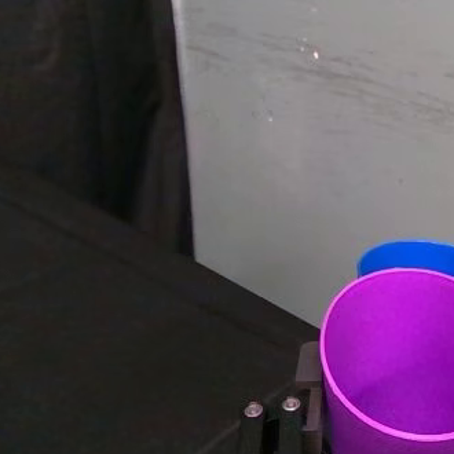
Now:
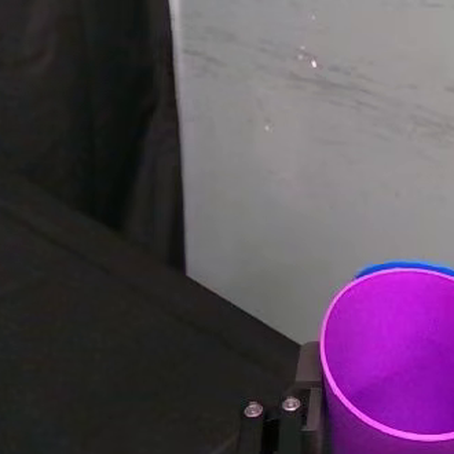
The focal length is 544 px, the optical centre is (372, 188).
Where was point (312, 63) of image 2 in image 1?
[314, 55]
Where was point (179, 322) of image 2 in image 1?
[193, 306]
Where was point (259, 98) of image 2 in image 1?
[262, 90]
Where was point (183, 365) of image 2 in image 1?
[199, 345]
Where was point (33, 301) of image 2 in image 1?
[52, 289]
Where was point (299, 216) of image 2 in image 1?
[304, 206]
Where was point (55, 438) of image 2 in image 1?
[81, 413]
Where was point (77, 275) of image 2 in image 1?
[93, 264]
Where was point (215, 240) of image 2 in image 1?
[222, 232]
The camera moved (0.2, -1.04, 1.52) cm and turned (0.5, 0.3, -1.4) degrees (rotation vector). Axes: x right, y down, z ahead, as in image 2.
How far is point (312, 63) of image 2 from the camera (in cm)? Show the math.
Same point in image 1: (314, 55)
Lens distortion: small
With the camera's turn undone = (314, 55) rotated by (-0.5, -0.3, 1.4) degrees = (314, 59)
Shift in y = 59 − 63 = -4 px, too small to triangulate
Depth by eye ≈ 74.5 cm
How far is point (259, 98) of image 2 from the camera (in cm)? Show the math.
Same point in image 1: (262, 90)
Lens distortion: small
With the camera's turn undone = (262, 90) rotated by (-0.5, -0.3, 1.4) degrees = (262, 92)
Shift in y = 92 − 98 = -6 px, too small to triangulate
Depth by eye ≈ 82.6 cm
